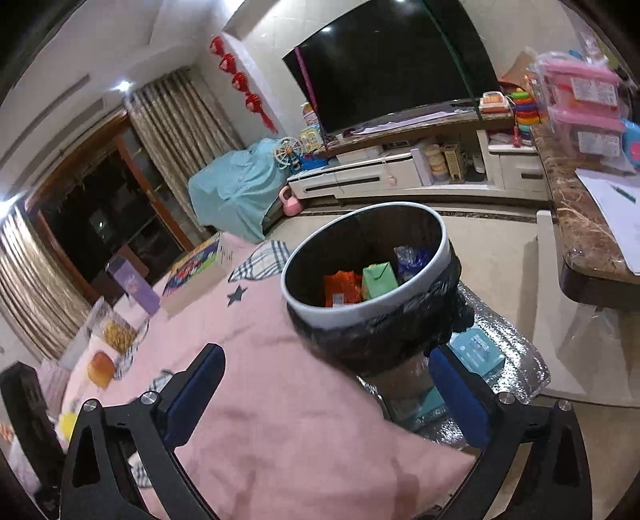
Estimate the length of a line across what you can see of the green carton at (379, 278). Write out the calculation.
Actual span ≈ 3.8 cm
Opposite edges: (362, 285), (394, 273)
Span in the image = √((394 - 362)² + (285 - 273)²) = 34 px
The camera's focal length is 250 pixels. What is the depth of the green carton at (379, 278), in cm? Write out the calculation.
Distance from the camera = focal length × actual span / span in the image = 250 × 3.8 / 34 = 27.9 cm
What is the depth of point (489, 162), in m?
0.857
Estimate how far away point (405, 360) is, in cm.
21.1
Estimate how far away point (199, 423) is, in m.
0.215
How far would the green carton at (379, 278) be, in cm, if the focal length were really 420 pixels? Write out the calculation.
Distance from the camera = focal length × actual span / span in the image = 420 × 3.8 / 34 = 46.9 cm
